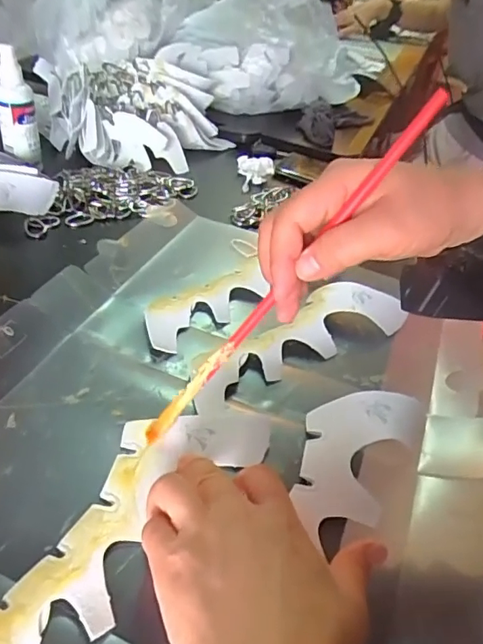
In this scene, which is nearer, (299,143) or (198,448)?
(198,448)

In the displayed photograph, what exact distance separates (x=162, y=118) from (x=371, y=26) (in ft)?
4.101

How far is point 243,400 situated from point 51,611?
0.570ft

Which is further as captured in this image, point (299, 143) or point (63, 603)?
point (299, 143)

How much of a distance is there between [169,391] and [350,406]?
0.126m

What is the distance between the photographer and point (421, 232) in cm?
26.0

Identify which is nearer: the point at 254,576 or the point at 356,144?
the point at 254,576

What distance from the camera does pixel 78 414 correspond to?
34.3 cm

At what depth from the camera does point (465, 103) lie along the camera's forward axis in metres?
1.258

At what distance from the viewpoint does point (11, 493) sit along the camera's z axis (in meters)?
0.295

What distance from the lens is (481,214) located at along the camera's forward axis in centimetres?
27.1

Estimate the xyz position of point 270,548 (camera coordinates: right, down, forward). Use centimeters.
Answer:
(1.2, 9.4, 21.3)

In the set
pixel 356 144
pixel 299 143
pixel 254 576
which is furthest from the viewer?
pixel 356 144

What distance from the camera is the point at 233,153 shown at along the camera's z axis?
733 millimetres

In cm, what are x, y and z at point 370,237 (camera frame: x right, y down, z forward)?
(6.4, -4.2, 25.5)

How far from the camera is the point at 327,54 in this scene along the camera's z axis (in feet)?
2.911

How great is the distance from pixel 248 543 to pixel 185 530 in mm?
32

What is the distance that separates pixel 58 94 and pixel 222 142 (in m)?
0.223

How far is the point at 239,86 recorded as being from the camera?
0.774m

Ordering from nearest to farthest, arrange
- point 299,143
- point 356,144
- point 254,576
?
point 254,576
point 299,143
point 356,144

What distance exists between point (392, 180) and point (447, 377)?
20.6 centimetres

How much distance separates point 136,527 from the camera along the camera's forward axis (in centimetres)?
28.5

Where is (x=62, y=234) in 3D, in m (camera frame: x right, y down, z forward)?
(-0.177, -0.086, 0.510)
